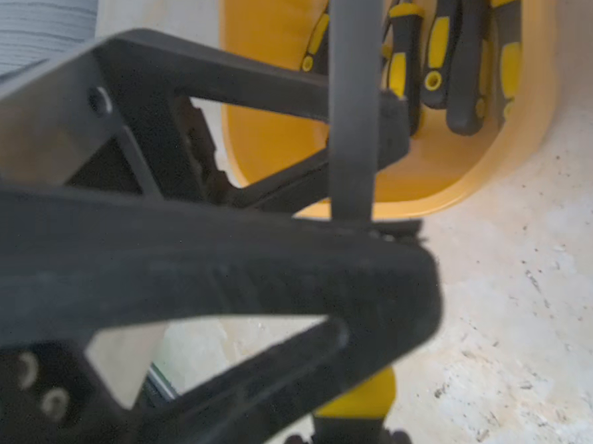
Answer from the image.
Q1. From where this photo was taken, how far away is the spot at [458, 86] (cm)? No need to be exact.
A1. About 19 cm.

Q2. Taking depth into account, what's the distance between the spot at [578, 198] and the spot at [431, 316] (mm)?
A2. About 152 mm.

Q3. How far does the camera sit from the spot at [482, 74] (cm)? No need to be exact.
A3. About 19 cm.

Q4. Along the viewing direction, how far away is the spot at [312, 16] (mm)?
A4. About 259 mm.

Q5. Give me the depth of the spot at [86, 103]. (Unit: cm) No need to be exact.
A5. About 10 cm.

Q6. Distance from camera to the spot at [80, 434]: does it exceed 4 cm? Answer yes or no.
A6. Yes.

